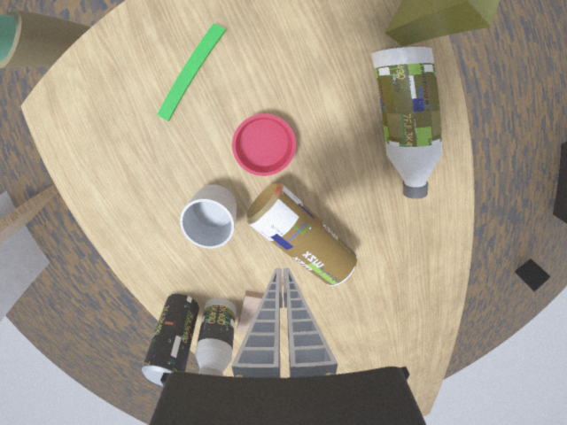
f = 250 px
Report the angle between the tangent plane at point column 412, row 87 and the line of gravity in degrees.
About 66°.

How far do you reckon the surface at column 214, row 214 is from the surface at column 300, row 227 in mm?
About 102 millimeters.

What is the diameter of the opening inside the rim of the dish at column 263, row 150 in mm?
About 56 millimeters.

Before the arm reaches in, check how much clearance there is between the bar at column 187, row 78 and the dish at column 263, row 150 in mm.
About 69 millimeters.

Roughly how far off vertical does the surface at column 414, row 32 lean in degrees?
About 0°.

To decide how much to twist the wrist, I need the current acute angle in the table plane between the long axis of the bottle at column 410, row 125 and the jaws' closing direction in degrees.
About 78°.

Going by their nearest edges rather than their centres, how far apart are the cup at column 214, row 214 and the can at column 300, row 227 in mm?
About 12 millimeters.

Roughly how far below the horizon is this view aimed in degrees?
About 64°.

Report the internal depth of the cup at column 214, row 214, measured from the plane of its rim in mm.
About 39 millimeters.

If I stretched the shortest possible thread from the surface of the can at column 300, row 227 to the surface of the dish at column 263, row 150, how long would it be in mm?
About 10 millimeters.

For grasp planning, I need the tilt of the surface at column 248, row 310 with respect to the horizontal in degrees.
About 0°.

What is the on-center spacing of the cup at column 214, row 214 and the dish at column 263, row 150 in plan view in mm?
About 92 millimeters.

